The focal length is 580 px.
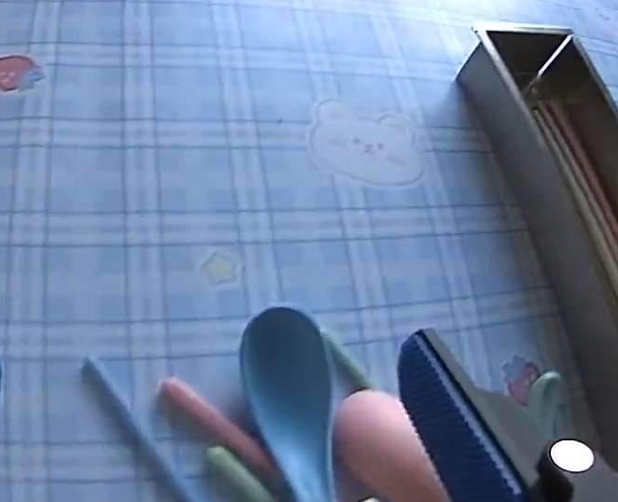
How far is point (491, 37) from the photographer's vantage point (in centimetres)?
32.3

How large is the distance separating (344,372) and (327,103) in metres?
0.145

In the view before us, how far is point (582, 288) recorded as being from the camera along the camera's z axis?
280 mm

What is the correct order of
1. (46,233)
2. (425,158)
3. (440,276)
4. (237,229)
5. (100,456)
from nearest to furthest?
(100,456) → (46,233) → (237,229) → (440,276) → (425,158)

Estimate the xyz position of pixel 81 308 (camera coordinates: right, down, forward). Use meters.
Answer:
(-0.094, 0.025, 0.226)

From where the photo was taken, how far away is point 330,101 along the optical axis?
0.309m

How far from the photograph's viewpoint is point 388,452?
226 millimetres

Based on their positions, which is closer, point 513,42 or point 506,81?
point 506,81

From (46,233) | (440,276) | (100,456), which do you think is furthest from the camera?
(440,276)

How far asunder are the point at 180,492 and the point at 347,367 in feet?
0.292

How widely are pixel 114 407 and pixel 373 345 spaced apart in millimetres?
117

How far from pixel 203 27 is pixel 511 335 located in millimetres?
238

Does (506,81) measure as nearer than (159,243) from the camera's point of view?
No

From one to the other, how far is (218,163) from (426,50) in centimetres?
16.8

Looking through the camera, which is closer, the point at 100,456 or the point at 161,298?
the point at 100,456

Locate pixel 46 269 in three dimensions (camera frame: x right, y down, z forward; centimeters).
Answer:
(-11.1, 0.9, 22.6)

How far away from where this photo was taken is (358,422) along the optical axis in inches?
9.17

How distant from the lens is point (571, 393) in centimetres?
28.6

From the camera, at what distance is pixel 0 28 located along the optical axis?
263 mm

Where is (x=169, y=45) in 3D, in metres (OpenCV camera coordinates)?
(-0.074, -0.112, 0.291)

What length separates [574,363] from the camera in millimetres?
294

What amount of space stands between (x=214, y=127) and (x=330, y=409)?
14.7 centimetres

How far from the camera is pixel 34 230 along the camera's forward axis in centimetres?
23.0
